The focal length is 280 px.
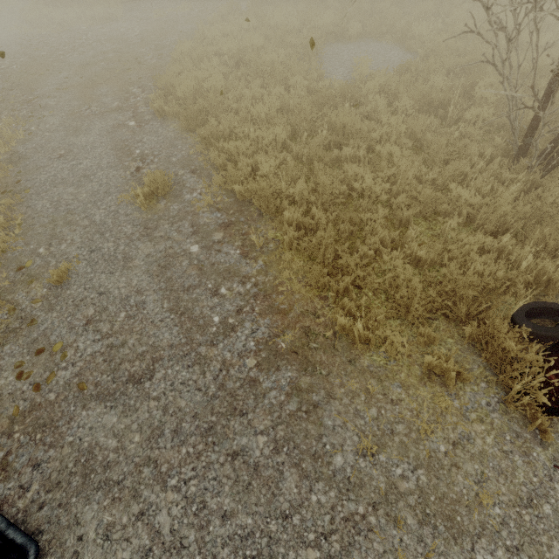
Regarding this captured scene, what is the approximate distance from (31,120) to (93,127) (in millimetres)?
2062

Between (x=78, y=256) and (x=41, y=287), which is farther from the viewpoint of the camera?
(x=78, y=256)

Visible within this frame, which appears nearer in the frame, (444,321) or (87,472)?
(87,472)

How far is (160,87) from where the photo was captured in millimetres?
7879

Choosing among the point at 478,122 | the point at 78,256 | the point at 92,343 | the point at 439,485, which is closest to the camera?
the point at 439,485

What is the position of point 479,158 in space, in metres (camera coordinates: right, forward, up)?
(3.59, 5.02, 2.17)

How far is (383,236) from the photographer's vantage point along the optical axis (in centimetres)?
430

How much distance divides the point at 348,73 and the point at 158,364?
9023 millimetres

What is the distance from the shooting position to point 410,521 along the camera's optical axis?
8.23ft

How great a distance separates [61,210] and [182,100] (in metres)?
4.06

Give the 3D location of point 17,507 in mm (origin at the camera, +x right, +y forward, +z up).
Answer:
(-2674, 2848, -2327)

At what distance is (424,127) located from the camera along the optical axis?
5410mm

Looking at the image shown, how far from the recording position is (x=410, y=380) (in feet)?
10.5

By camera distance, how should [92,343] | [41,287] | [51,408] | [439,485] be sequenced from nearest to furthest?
[439,485], [51,408], [92,343], [41,287]

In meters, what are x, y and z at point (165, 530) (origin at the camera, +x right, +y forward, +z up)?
(-1.06, 2.59, -2.33)

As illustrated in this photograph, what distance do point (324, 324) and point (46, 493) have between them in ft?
11.7

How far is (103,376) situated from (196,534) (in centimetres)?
214

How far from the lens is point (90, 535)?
2.62m

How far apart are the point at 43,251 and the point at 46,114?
5.65 m

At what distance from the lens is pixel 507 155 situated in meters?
5.33

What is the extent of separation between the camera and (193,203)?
5.38m

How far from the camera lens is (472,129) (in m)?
5.45

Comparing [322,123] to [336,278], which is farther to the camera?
[322,123]
